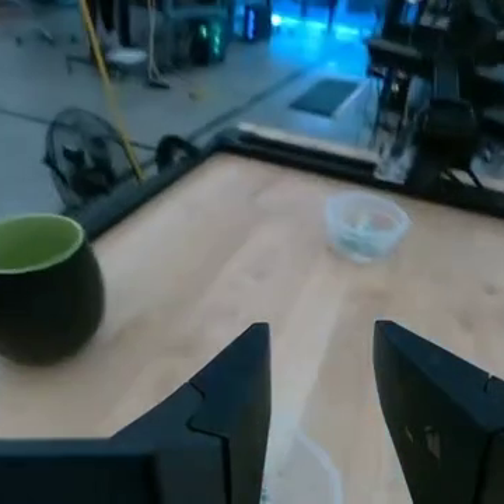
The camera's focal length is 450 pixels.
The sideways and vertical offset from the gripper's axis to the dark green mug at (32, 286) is 19 cm left and 8 cm down.
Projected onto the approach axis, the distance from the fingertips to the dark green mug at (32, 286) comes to 20 cm.
